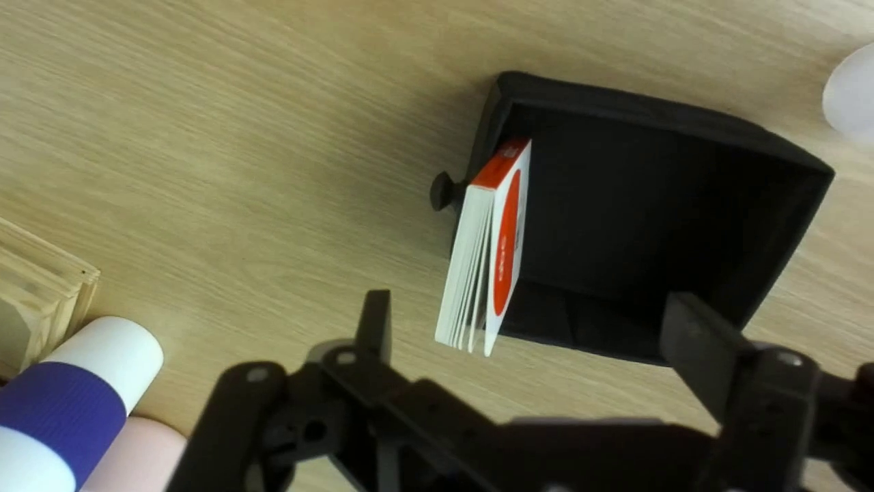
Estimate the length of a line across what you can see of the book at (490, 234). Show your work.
Real size ≈ 12.1 cm
Opposite edges: (467, 351), (510, 140)
Size in the image = √((510 − 467)² + (351 − 140)²) = 215 px
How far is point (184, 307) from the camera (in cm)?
39.3
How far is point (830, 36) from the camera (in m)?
0.270
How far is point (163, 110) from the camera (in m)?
0.315
